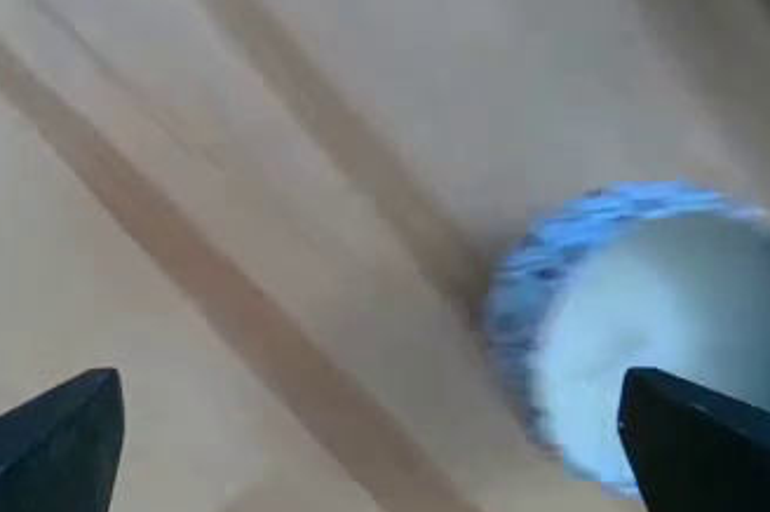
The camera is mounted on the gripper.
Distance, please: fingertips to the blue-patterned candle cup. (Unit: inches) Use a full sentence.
Distance from the claw tips to the blue-patterned candle cup is estimated at 3 inches.
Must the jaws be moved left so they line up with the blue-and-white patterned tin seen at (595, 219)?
no
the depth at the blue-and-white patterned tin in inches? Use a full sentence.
In this image, the depth of the blue-and-white patterned tin is roughly 6 inches.
